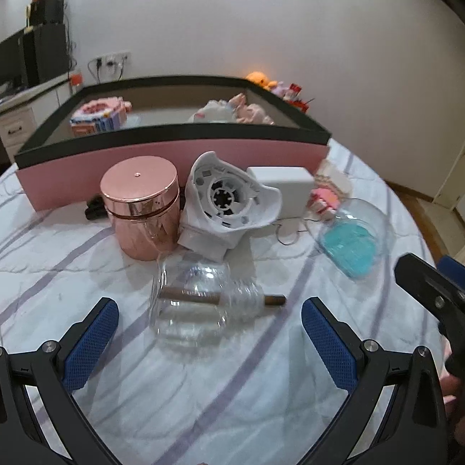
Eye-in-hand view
the rose-gold jar breadth ... 0.04 metres.
the rose-gold jar distance to camera ... 0.11 metres.
